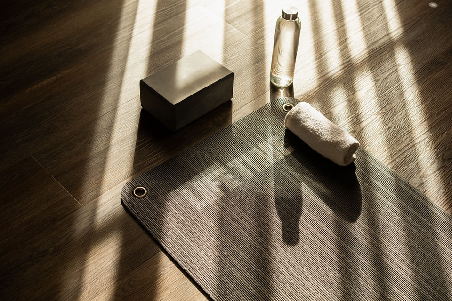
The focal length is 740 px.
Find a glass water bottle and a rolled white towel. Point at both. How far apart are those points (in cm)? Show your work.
Glass water bottle: pixel (285, 47), depth ≈ 208.0 cm
Rolled white towel: pixel (321, 134), depth ≈ 191.1 cm
Gap in the image plane ≈ 26.2 cm
Depth gap = 208.0 - 191.1 = 16.9 cm
Straight-line distance = sqrt(gap in the image plane^2 + depth gap^2) = sqrt(26.2^2 + 16.9^2) = 31.2 cm
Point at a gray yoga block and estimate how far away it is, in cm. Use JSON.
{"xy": [186, 90], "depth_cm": 196.9}
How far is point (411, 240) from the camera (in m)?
1.78
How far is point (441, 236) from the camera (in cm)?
179.4
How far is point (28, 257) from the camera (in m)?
1.73
